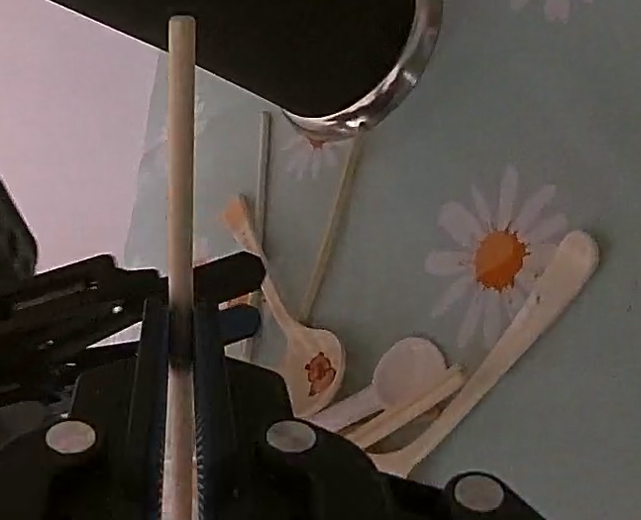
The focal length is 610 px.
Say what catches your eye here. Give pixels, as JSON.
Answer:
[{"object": "single wooden chopstick", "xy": [178, 148]}]

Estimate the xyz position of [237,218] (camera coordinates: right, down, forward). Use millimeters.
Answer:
(-49, -24, 354)

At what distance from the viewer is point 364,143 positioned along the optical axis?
299 millimetres

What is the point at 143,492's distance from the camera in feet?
0.254

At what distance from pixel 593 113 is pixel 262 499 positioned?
0.640 feet

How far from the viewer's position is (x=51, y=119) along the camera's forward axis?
1486 mm

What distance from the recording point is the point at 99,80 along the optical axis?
1596mm

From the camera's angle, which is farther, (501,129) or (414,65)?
(414,65)

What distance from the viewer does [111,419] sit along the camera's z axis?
3.52 inches

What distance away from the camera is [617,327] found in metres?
0.192

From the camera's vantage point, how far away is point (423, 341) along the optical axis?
0.816 feet

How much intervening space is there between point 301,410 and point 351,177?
115 millimetres

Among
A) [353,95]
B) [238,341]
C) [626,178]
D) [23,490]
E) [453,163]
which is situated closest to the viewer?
[23,490]

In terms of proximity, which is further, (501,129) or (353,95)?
(353,95)

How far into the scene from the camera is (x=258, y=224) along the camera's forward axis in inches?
13.46

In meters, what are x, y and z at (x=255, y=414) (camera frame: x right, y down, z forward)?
(-0.010, 0.025, 0.094)

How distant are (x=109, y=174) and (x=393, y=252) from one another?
149.7 centimetres

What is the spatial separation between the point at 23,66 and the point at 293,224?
56.27 inches
